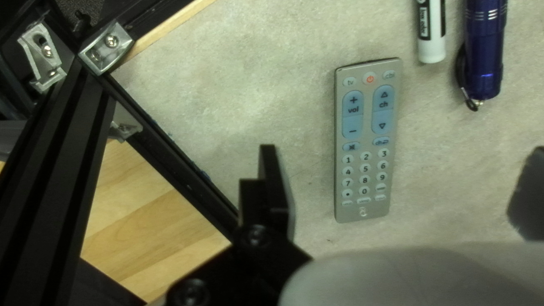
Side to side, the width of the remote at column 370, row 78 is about 4.7 centimeters.
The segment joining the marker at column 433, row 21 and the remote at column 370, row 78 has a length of 5.4 centimeters.
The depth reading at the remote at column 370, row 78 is 30.7 centimeters.
